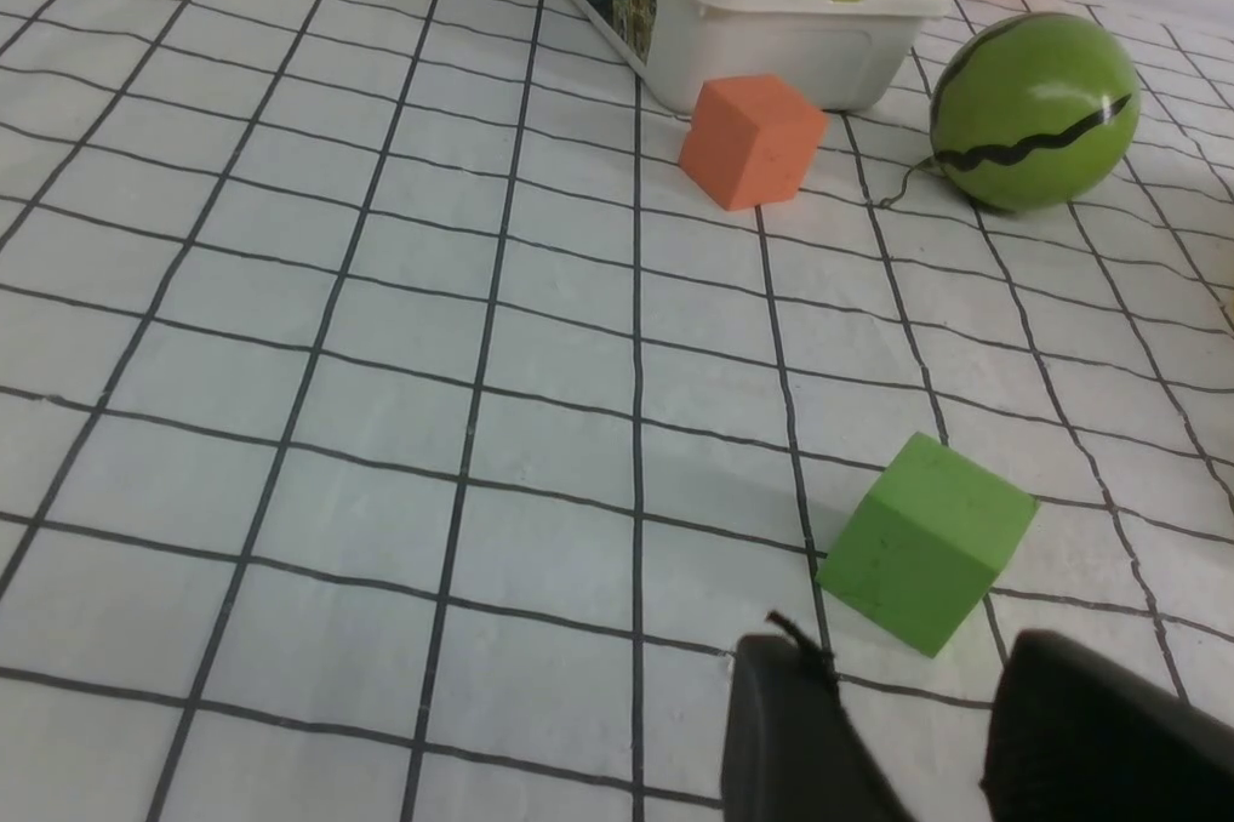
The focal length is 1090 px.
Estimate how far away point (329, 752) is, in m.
0.228
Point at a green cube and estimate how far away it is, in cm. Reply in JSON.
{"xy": [924, 548], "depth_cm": 26.5}
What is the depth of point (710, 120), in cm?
41.1
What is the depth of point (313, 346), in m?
0.319
